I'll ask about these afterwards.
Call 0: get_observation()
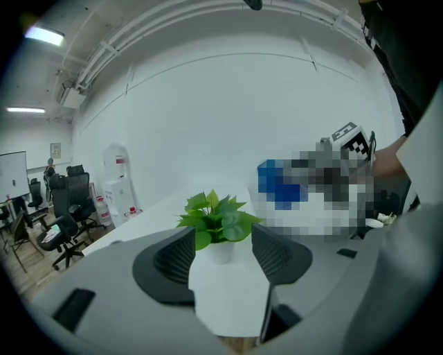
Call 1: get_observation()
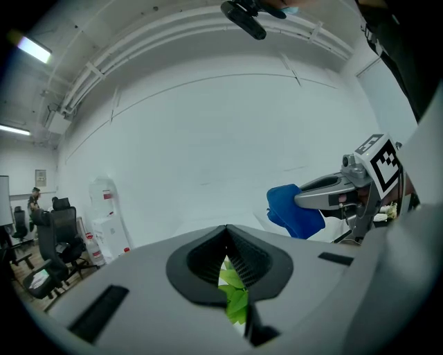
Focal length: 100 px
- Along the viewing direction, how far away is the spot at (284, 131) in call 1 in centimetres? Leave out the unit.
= 80.7
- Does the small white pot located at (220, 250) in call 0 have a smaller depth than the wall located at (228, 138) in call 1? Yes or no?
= yes
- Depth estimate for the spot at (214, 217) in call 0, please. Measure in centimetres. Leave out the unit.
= 21.9
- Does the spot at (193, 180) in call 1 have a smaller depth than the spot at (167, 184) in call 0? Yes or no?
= yes
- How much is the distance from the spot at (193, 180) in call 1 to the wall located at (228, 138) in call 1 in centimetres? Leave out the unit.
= 46.2
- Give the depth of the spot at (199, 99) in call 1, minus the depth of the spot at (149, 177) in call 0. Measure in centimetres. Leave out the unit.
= -21.6
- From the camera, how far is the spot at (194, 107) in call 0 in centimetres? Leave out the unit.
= 84.8
